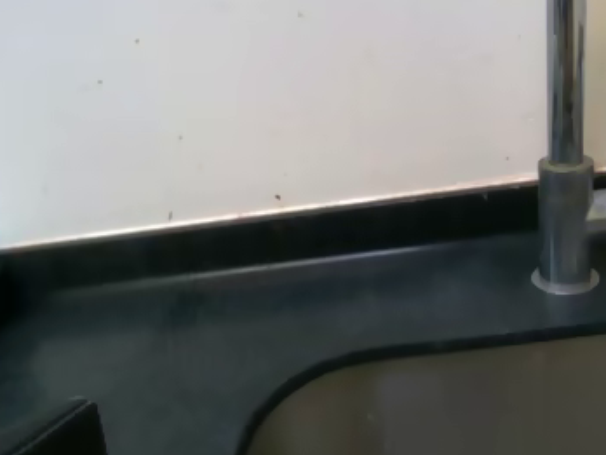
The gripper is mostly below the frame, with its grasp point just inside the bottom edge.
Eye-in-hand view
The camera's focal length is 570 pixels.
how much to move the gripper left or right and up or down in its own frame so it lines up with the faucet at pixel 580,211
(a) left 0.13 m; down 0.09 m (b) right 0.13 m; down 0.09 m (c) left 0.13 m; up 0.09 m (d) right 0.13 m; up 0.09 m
(b)
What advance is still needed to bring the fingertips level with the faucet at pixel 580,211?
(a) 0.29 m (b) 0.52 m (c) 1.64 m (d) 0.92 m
(a)
